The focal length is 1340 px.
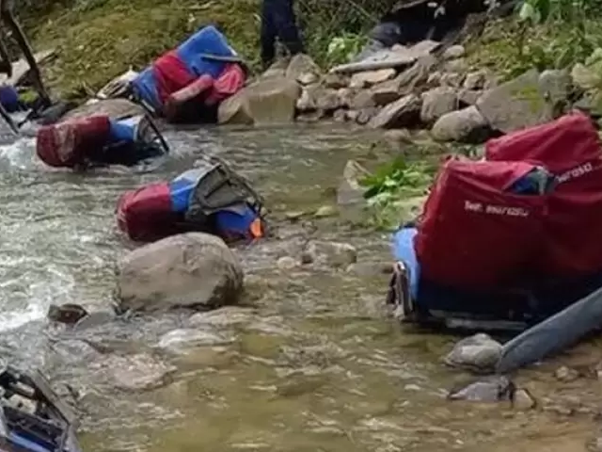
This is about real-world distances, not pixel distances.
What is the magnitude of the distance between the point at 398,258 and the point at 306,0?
716cm

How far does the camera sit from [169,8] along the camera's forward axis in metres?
12.6

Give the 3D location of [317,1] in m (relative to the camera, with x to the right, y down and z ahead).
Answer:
(0.14, -1.96, 11.67)

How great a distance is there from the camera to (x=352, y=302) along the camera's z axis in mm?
5205

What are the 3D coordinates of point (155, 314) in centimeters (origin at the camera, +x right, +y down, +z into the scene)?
(-56, 34, 519)

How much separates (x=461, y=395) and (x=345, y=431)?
410mm

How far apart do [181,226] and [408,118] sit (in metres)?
3.16

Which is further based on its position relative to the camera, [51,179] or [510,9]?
[510,9]

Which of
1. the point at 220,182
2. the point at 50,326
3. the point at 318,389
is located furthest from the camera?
the point at 220,182

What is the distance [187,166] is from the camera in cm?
832

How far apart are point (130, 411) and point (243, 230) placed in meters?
2.19

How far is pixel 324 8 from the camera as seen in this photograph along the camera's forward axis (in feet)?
38.2

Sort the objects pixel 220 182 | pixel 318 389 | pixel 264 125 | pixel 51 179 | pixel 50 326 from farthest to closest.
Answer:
pixel 264 125, pixel 51 179, pixel 220 182, pixel 50 326, pixel 318 389

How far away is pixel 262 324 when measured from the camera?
5009 millimetres

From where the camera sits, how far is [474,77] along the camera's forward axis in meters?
9.09

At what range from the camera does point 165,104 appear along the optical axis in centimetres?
1015

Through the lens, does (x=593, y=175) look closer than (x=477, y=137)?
Yes

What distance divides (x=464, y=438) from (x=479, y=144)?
452cm

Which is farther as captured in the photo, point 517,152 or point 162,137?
point 162,137

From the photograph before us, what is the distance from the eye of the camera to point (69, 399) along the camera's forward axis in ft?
14.1

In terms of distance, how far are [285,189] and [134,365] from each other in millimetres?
3030

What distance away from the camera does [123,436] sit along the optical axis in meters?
4.01

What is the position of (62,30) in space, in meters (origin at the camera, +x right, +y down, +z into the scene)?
(-2.38, -1.95, 13.23)
